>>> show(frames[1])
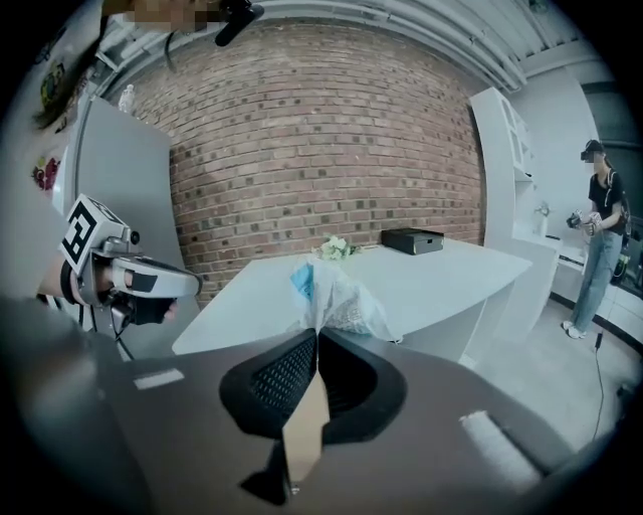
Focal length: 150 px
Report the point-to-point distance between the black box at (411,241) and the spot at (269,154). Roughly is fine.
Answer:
~781 millimeters
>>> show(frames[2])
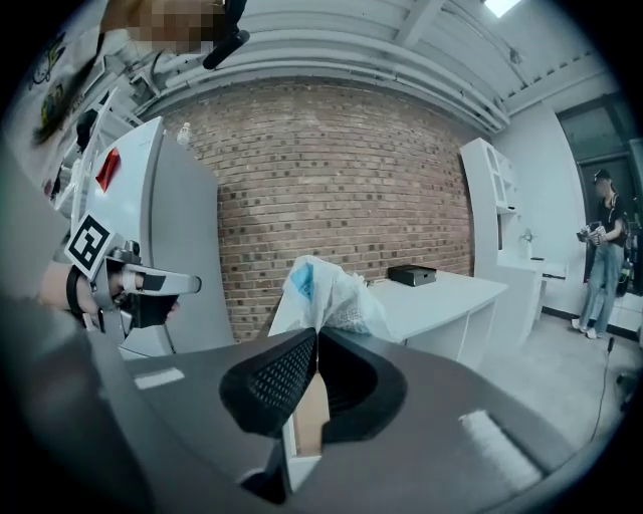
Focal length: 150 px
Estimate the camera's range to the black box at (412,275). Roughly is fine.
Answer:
~795 millimeters
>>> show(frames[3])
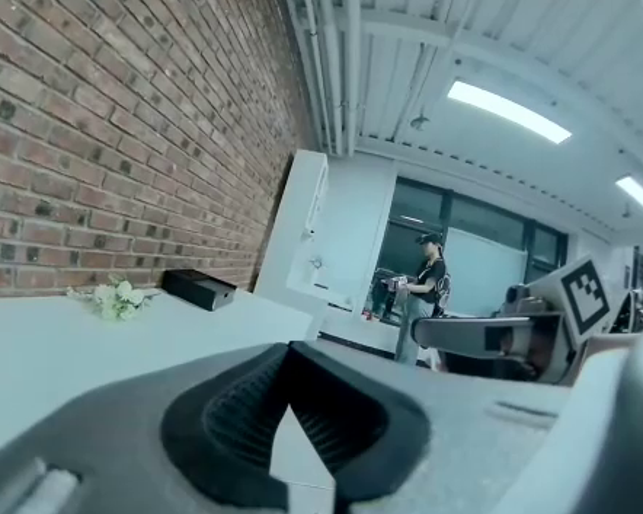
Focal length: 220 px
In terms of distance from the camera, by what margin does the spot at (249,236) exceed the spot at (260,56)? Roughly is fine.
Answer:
~623 millimeters
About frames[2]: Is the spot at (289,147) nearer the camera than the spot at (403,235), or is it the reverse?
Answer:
the spot at (289,147)
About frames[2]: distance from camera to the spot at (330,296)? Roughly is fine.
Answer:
~103 millimeters
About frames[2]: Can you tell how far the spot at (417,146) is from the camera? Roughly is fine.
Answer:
~1015 millimeters
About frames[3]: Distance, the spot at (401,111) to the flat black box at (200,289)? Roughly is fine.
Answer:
~2760 millimeters
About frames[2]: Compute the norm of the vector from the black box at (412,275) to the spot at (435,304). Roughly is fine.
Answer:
~259 millimeters
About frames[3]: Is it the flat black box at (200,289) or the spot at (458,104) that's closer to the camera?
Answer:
the flat black box at (200,289)
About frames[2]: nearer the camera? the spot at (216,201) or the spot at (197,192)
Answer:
the spot at (197,192)
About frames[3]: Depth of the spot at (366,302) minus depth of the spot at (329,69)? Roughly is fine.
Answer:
~1561 millimeters
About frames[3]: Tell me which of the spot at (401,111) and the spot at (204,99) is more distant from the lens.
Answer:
the spot at (401,111)
